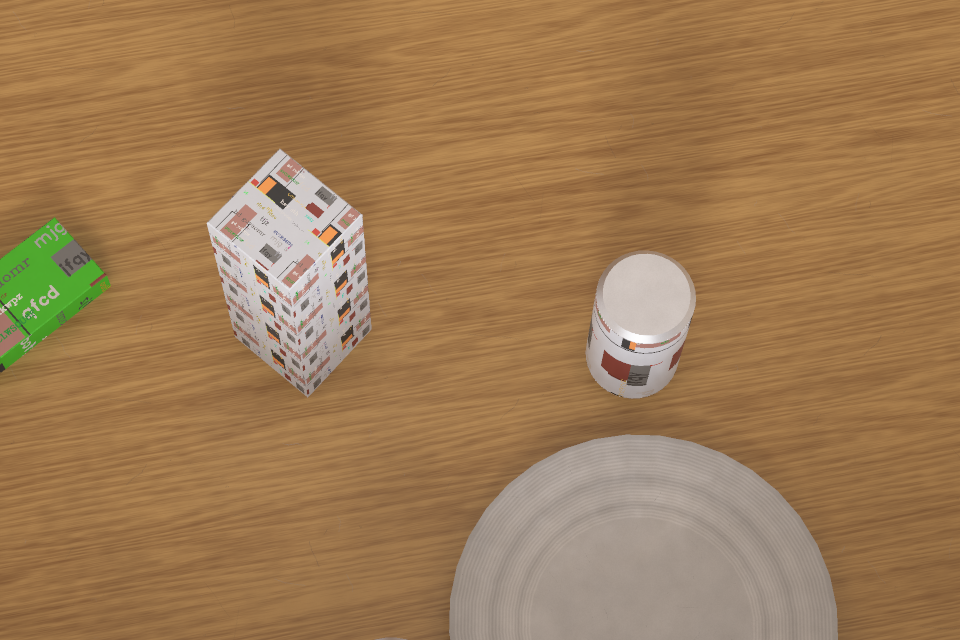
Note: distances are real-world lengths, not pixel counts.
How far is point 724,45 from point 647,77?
6.4 cm

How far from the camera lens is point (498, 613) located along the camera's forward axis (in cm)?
151.1

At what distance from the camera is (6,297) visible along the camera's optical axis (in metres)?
1.57

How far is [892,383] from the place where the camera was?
5.199ft

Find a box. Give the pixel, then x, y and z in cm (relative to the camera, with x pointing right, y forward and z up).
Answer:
(293, 271), at (-11.5, 138.2, 3.0)

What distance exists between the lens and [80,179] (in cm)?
162.9

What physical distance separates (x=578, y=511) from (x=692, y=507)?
3.10 inches

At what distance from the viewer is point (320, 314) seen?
1465 millimetres

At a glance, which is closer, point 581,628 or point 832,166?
point 581,628

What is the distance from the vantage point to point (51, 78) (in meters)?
1.66

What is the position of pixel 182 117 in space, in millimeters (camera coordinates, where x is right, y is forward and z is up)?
(-219, 1648, 149)

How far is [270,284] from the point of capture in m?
1.40

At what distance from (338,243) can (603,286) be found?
0.19 m

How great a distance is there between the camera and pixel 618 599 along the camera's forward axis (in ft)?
5.00

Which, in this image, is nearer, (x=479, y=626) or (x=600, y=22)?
(x=479, y=626)

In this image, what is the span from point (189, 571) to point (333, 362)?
176 mm

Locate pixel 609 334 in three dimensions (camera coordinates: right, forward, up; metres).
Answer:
(0.086, 1.480, -0.010)

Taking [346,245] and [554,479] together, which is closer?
[346,245]
